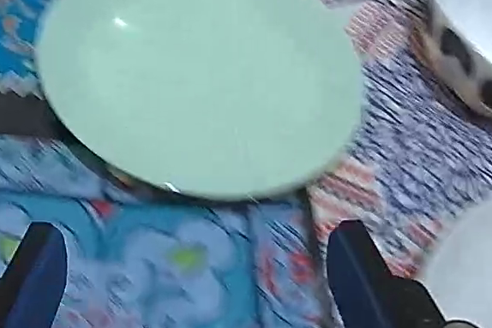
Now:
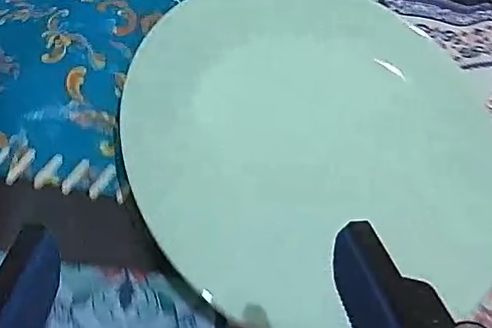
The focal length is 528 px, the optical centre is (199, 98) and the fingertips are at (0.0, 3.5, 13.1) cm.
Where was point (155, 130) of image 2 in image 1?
[64, 50]
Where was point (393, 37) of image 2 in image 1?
out of view
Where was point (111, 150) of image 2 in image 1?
[32, 65]
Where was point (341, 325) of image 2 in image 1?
[196, 174]
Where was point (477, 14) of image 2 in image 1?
out of view
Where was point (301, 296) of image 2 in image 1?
[165, 155]
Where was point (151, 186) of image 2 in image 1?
[58, 86]
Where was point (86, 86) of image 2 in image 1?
[19, 29]
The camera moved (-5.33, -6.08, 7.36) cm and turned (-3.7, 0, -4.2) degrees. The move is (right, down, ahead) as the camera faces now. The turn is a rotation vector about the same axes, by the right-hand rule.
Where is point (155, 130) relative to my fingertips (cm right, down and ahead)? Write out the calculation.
Match in image 1: (64, 50)
Lens distortion: small
Corrected for the turn = (64, 50) rotated by (3.7, 0, 4.2) degrees = (68, 6)
Parallax in y = 6 - 130 = -124 px
Pixels from centre = 6 - 98 = -92 px
Depth = (focal length * move down - pixels from centre * move ahead) / parallax = (528 * (-6.08) - (-92) * 7.36) / (-124) = (-3210.24 - (-677.12)) / (-124) = -2533.12 / (-124) = 20.4 cm
Right of the camera = (x - centre x) * depth / focal length = (155 - 199) * 20.4 / 528 = -1.7 cm
Down from the camera = (y - centre y) * depth / focal length = (130 - 98) * 20.4 / 528 = 1.2 cm
From the fingertips = (right, down, depth) - fingertips = (-1.7, 1.2, 20.4) - (0.0, 3.5, 13.1) = (-1.7, -2.3, 7.3) cm
Would the fingertips close on that exact spot? no
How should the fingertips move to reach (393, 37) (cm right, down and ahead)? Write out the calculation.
Match in image 1: out of view, so can't triangulate
Depth by eye ≈ 26.0 cm
Right of the camera ≈ 10.1 cm
Down from the camera ≈ -3.2 cm
From the fingertips = (right, down, depth) - fingertips = (10.1, -3.2, 26.0) - (0.0, 3.5, 13.1) = (10.1, -6.7, 12.9) cm
Would the fingertips close on that exact spot? no
